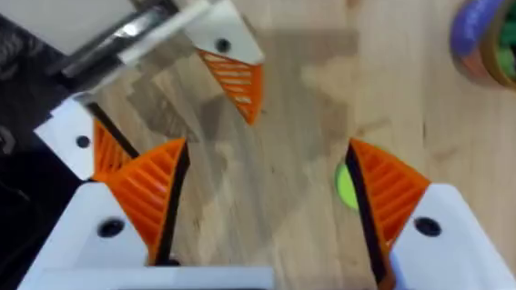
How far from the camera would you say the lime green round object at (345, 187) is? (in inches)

17.8 inches

